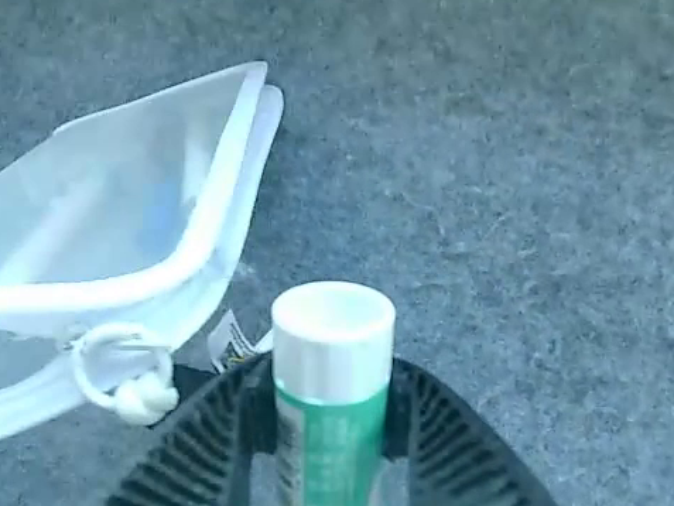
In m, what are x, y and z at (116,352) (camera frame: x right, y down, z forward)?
(-0.054, 0.025, 0.160)

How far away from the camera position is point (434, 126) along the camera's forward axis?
0.951 ft

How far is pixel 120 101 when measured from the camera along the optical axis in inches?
13.99

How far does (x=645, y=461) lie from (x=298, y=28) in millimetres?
251

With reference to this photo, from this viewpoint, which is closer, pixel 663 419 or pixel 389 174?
pixel 663 419

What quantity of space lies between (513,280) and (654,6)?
13.2cm

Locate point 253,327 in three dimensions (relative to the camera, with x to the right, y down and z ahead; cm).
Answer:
(-3.9, 3.5, 30.1)

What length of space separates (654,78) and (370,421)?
21.9 cm

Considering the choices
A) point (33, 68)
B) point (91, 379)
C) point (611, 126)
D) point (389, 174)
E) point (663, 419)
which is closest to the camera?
point (91, 379)

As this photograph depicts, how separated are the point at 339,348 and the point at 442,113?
203mm

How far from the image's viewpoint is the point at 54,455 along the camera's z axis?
1.067 feet

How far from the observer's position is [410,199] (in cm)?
28.7

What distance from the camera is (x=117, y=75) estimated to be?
360 mm

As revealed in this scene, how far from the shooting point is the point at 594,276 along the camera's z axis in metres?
0.254

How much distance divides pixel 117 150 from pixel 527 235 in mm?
219

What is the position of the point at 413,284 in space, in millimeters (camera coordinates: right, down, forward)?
(34, 14, 279)

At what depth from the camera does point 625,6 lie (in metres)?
0.271

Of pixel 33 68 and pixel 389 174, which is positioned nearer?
pixel 389 174

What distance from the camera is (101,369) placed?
0.526ft

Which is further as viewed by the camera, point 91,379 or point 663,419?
point 663,419

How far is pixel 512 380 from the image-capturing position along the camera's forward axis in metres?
0.257

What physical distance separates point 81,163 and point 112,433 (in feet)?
0.474

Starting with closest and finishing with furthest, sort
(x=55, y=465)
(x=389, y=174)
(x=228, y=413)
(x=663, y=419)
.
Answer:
(x=228, y=413)
(x=663, y=419)
(x=389, y=174)
(x=55, y=465)
